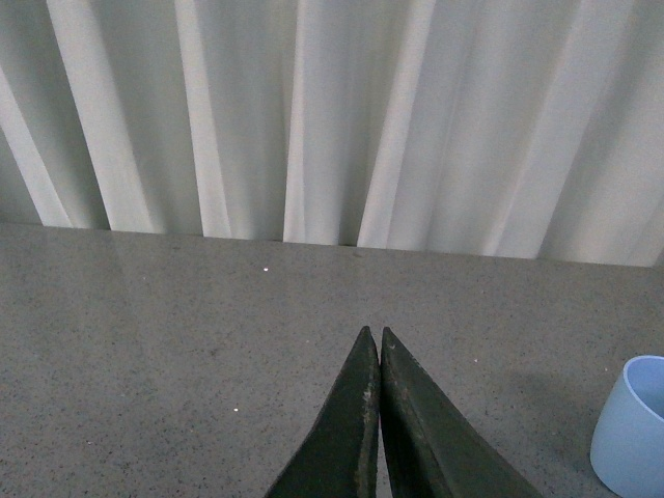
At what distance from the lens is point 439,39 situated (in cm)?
47.5

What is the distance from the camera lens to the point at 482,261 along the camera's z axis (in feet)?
2.093

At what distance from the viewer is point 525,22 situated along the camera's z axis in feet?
1.556

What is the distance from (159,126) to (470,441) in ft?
2.070

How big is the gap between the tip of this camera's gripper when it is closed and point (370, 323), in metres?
0.415

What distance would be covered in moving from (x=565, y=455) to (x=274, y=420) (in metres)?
0.265

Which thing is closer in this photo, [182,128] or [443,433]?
[443,433]

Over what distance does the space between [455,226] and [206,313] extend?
1.284 feet

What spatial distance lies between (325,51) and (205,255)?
0.337 meters

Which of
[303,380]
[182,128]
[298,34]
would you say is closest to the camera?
[303,380]

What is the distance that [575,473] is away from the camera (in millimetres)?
351

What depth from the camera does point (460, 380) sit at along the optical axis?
43.7 cm

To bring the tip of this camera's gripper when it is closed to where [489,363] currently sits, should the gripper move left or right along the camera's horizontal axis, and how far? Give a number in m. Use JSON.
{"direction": "right", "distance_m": 0.166}

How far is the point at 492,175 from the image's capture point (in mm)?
590

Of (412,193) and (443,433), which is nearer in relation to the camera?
(443,433)

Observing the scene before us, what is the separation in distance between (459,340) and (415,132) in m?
0.273

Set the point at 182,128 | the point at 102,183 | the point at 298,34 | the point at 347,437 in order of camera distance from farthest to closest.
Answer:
the point at 102,183
the point at 182,128
the point at 298,34
the point at 347,437

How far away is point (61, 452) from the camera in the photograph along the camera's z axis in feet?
1.164

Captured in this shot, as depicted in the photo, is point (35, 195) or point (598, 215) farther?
point (35, 195)

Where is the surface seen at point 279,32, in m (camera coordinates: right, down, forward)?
(-0.064, -0.276, 0.510)

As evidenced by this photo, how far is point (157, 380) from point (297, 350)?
149 mm

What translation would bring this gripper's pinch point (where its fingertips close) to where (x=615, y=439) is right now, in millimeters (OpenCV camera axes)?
(215, 124, 222)

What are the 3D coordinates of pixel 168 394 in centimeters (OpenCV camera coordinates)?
(-16.2, 13.9, 40.9)

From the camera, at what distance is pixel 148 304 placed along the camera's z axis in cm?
52.9

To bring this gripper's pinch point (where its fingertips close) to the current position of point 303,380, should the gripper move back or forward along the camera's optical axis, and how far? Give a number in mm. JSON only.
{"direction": "forward", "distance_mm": 329}

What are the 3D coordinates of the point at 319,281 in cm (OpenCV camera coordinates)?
(-1.7, 3.7, 58.1)

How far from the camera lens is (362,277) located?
59.4 centimetres
